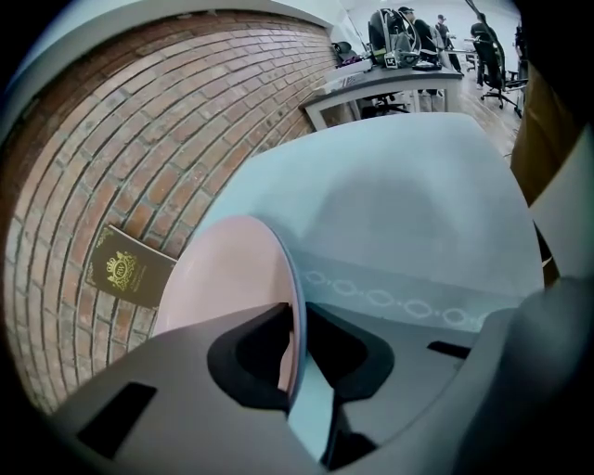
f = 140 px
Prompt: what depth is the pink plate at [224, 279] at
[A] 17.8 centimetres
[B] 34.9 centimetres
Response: [A] 17.8 centimetres

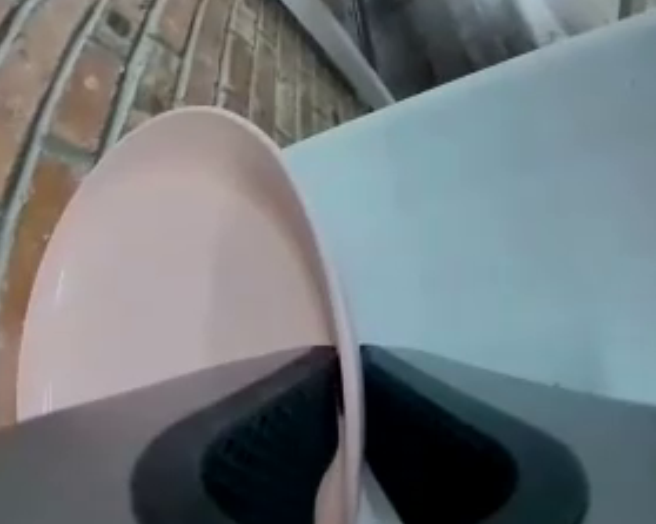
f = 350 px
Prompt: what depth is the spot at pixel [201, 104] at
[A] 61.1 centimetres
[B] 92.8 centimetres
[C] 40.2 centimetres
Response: [C] 40.2 centimetres

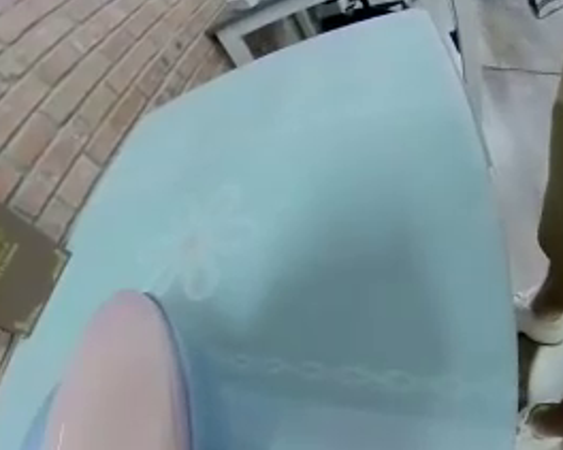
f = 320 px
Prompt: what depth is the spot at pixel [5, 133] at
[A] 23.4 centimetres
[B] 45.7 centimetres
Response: [B] 45.7 centimetres

